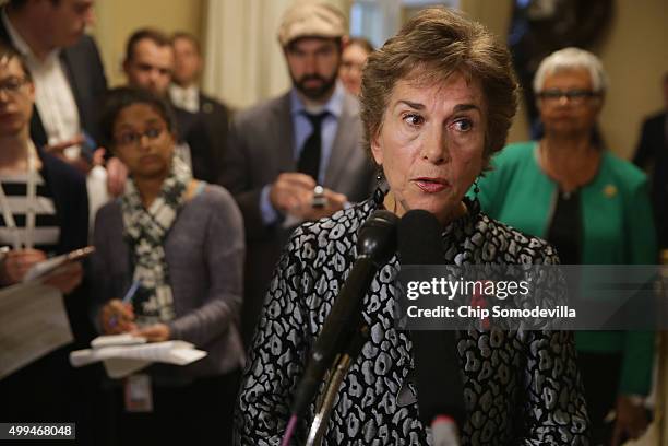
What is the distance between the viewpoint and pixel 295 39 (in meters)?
5.79

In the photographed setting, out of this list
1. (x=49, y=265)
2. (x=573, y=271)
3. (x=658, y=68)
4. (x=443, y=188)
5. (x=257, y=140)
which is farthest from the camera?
(x=658, y=68)

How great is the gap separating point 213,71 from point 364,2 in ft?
7.66

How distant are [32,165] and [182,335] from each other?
22.3 inches

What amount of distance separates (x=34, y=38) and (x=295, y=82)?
2.65ft

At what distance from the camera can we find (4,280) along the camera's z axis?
14.5 ft

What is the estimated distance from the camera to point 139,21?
9.93m

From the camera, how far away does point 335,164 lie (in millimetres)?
5555

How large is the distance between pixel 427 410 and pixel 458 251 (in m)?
0.96

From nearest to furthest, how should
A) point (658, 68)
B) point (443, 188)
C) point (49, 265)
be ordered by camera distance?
point (443, 188) < point (49, 265) < point (658, 68)

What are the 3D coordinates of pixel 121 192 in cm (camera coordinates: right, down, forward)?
(-64, -9, 562)

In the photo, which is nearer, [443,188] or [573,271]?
[443,188]

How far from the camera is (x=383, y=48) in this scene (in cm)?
285

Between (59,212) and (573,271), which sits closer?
(573,271)

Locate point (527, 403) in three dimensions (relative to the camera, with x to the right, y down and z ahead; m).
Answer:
(0.29, 0.27, 2.78)

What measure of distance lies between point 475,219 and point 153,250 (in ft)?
7.07

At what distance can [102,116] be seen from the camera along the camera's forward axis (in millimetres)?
5215

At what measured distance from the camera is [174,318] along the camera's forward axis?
487cm

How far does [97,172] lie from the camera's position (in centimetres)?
584

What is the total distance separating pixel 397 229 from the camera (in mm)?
2109

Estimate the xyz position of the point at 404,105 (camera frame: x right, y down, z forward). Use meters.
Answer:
(0.10, -0.17, 2.76)

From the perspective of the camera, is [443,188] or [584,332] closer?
[443,188]

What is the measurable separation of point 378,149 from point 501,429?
49 centimetres
